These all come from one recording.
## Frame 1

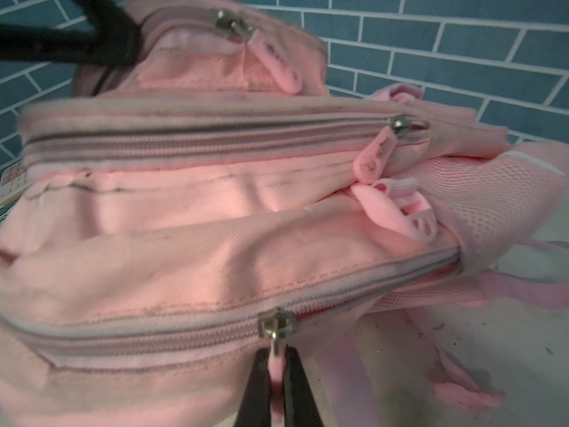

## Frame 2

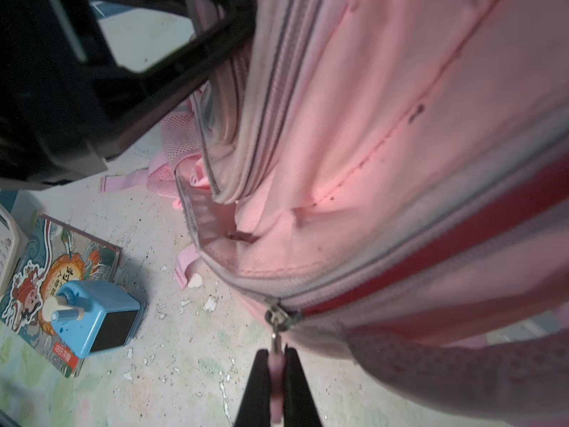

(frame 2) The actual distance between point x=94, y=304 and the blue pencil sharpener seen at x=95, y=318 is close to 0.013 m.
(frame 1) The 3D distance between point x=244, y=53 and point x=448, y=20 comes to 0.396 m.
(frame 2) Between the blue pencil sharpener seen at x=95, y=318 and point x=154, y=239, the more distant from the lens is point x=154, y=239.
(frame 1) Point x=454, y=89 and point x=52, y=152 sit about 0.502 m from each other.
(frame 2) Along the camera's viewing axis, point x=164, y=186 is 0.344 m out.
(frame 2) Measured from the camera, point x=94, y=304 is 0.253 m away.
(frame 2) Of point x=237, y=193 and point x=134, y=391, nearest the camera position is point x=237, y=193.
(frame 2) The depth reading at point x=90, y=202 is 0.395 m.
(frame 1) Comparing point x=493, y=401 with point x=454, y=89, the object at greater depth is point x=454, y=89.
